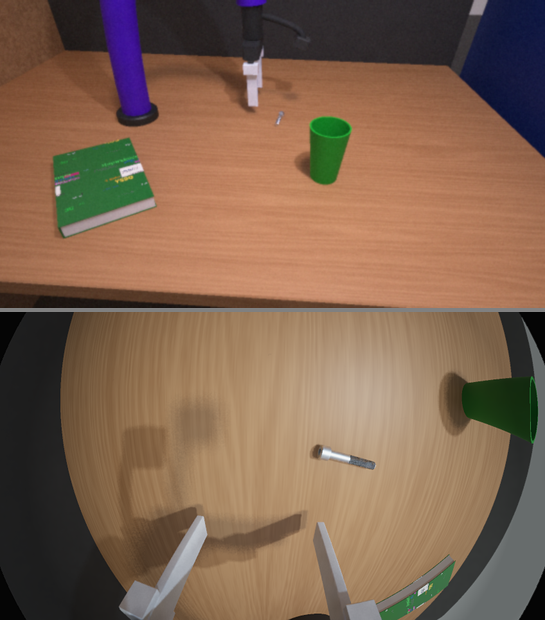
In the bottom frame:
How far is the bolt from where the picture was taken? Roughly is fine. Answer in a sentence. The estimated depth of the bolt from the camera is 14 cm.
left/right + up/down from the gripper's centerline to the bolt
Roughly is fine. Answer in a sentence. Getting the TCP in line with the bolt takes 7 cm to the right and 6 cm up.
